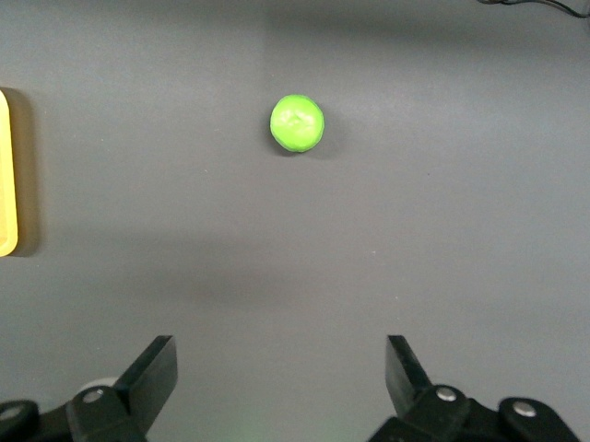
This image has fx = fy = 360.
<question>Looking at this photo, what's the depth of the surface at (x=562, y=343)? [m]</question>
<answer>About 0.59 m</answer>
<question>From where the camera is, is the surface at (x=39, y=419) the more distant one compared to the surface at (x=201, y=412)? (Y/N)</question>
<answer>N</answer>
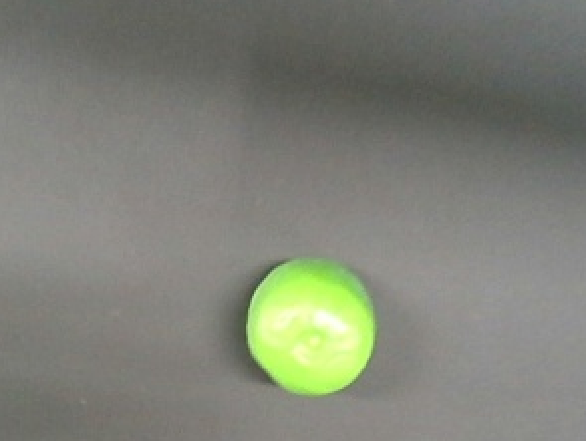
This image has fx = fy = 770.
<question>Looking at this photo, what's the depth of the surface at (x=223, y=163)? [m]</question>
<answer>About 0.48 m</answer>
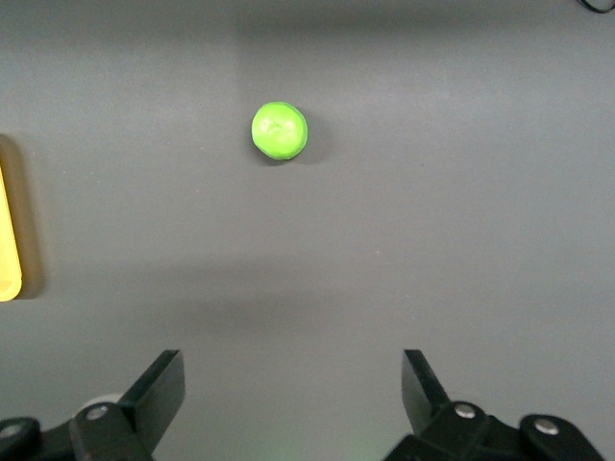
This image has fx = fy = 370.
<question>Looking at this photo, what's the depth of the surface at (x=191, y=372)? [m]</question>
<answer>About 0.63 m</answer>
